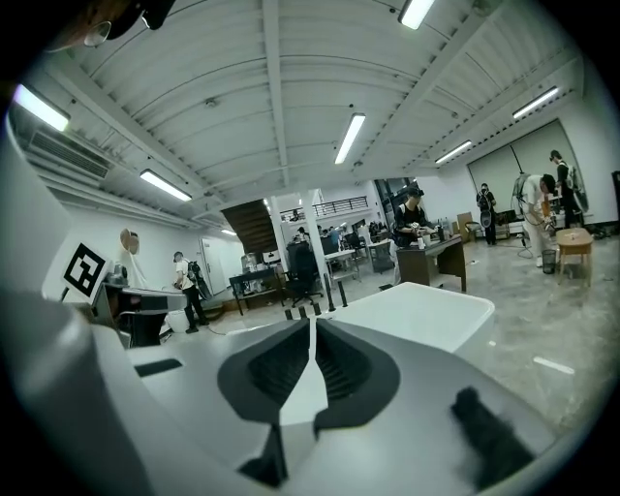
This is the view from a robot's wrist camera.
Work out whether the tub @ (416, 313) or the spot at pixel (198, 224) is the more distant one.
the spot at pixel (198, 224)

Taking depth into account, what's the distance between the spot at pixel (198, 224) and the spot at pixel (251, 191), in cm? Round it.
about 214 centimetres

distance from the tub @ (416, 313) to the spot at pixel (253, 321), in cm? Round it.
about 275 centimetres

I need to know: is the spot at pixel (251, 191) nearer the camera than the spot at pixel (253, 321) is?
no

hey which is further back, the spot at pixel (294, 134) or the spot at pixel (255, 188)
the spot at pixel (255, 188)

